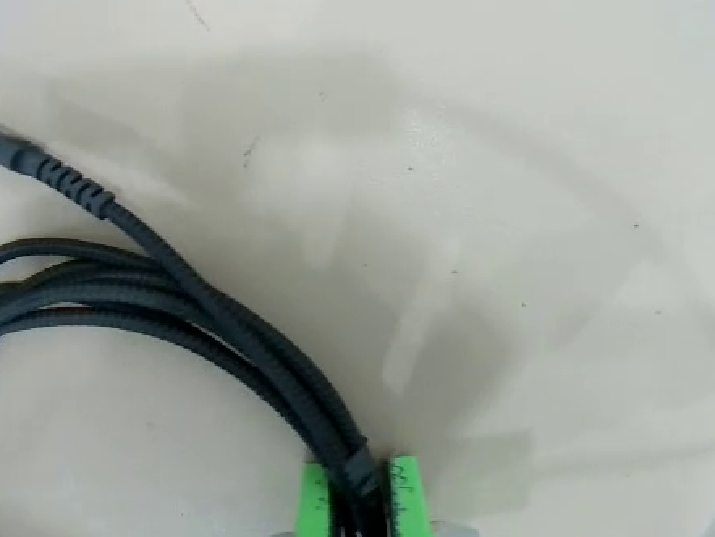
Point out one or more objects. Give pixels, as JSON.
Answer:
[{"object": "coiled black cable", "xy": [94, 316]}]

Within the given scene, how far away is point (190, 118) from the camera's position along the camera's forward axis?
0.126 m

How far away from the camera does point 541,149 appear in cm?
13.2

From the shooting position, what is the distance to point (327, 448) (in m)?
0.136

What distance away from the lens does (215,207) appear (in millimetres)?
131

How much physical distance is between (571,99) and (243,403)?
4.36 inches

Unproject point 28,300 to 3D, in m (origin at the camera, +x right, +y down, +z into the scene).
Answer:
(-0.080, 0.006, 0.127)

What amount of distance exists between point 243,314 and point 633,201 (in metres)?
0.100

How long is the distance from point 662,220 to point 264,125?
0.334 ft

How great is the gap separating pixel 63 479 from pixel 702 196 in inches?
7.73

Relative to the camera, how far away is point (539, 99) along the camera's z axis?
12.9 cm

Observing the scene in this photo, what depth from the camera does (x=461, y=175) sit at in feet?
0.434

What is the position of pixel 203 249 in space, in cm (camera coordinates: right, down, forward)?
(-3.6, -0.5, 13.4)

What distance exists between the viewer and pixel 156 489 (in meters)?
0.151

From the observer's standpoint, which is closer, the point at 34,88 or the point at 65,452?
the point at 34,88

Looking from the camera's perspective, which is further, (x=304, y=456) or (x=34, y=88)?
(x=304, y=456)

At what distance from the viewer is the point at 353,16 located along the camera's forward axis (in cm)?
12.2
